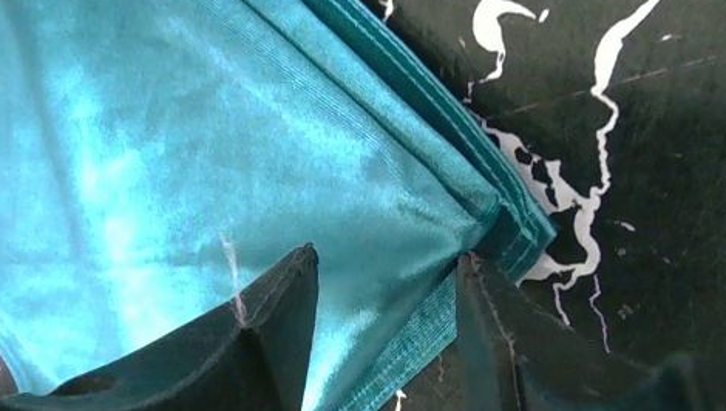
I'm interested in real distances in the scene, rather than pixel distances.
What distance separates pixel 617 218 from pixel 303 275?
2.55 inches

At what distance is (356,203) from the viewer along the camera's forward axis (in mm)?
168

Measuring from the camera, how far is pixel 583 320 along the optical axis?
14.8 cm

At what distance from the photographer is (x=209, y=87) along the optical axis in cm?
18.5

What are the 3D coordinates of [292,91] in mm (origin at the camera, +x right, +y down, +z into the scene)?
(-17, -28, 168)

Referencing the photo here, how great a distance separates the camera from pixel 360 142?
0.161 m

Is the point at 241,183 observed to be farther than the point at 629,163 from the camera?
Yes

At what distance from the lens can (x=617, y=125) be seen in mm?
127

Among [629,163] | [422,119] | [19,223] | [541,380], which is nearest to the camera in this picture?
[541,380]

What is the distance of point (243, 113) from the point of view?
0.595 ft

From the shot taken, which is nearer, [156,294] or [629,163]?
[629,163]

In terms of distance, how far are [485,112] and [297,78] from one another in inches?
1.96

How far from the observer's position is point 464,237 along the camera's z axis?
0.502ft

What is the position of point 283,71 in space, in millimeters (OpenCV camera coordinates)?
(-19, -33, 167)

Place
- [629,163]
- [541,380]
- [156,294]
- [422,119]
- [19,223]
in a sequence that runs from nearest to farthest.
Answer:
[541,380]
[629,163]
[422,119]
[156,294]
[19,223]

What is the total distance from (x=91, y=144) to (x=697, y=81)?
0.184 m

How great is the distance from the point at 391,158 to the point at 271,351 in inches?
2.65

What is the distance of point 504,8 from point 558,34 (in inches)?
0.48

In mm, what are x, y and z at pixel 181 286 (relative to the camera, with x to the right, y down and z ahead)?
(-59, 26, 227)

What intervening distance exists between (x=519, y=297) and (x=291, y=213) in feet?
0.286

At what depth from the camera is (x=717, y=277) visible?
0.127 m

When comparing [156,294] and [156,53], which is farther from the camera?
[156,294]

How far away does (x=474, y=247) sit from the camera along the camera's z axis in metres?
0.155
